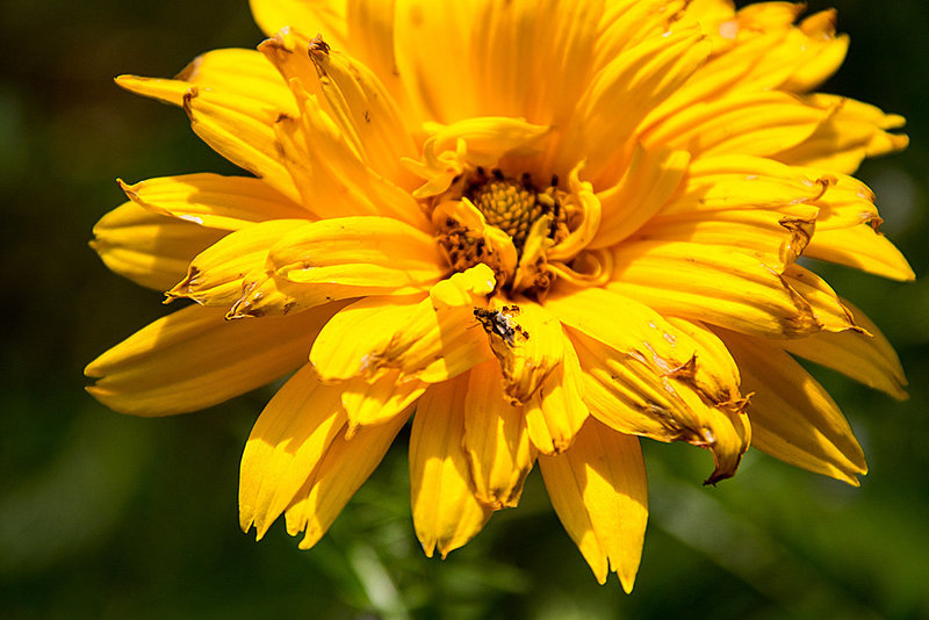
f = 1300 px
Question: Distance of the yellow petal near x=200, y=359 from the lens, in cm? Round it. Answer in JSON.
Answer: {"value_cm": 11}

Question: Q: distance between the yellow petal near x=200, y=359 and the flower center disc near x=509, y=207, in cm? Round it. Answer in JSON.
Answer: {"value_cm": 3}

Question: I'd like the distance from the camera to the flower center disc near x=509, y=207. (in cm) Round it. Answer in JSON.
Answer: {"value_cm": 12}

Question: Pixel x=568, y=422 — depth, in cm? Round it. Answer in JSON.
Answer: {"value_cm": 10}

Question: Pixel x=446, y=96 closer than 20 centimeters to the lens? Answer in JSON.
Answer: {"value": true}

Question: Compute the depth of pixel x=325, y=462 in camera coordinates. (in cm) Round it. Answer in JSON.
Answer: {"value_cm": 11}

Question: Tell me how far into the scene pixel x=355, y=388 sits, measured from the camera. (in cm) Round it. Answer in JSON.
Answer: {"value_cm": 10}

